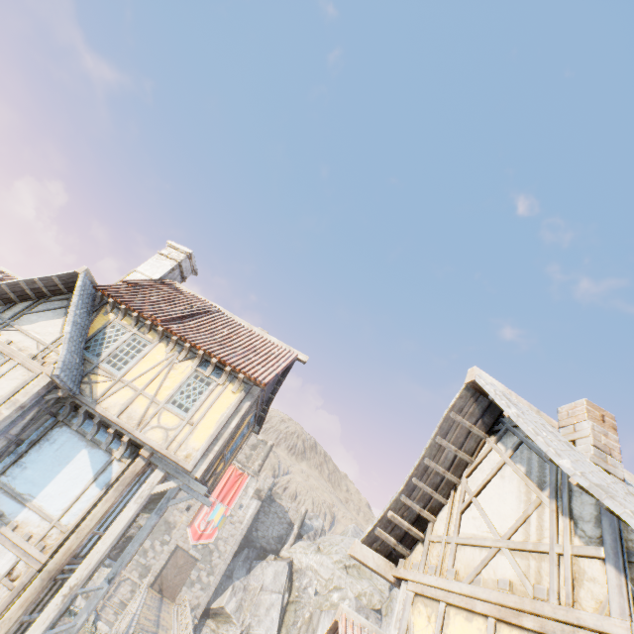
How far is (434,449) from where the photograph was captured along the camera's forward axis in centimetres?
550

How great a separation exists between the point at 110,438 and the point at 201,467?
8.94 feet

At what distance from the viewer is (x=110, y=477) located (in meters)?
8.48

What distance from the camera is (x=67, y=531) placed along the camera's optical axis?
7.65 m

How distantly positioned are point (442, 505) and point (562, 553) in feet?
7.30

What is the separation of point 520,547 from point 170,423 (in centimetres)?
842

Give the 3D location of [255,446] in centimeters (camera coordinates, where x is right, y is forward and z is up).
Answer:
(-927, 4747, -1936)

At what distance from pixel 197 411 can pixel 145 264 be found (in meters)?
8.43

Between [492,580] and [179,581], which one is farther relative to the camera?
[179,581]

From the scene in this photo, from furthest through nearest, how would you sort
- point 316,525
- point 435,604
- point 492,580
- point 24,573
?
1. point 316,525
2. point 24,573
3. point 435,604
4. point 492,580

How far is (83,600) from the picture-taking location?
29641 mm

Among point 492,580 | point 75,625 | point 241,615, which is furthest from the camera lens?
point 241,615

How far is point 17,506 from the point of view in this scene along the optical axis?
25.5 feet

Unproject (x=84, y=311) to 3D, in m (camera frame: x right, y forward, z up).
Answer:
(-7.33, 10.01, 0.17)

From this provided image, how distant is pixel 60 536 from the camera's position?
7605mm

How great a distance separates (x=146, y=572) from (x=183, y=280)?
34662mm

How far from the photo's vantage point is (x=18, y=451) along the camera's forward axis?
841 cm

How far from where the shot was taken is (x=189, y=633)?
22.0 m

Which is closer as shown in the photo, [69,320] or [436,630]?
[436,630]

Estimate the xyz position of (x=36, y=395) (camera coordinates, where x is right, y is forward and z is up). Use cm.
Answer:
(-738, 833, -207)

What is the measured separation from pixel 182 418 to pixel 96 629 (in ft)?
60.6

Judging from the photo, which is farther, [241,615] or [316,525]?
[316,525]

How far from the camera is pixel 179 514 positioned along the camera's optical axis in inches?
1419
